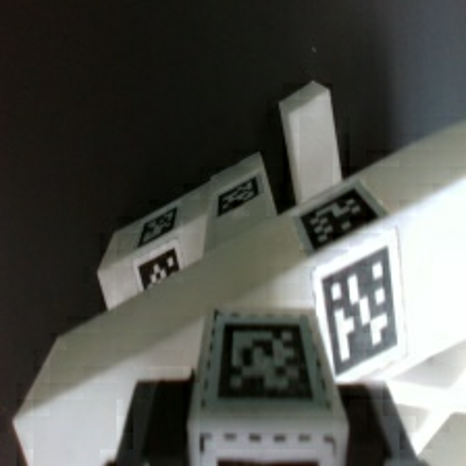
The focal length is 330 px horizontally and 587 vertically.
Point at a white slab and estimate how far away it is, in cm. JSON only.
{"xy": [308, 121], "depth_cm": 15.9}
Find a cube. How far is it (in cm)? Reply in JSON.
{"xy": [242, 198], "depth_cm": 15.6}
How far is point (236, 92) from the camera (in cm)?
18.6
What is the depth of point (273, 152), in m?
0.192
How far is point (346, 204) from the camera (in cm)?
11.3
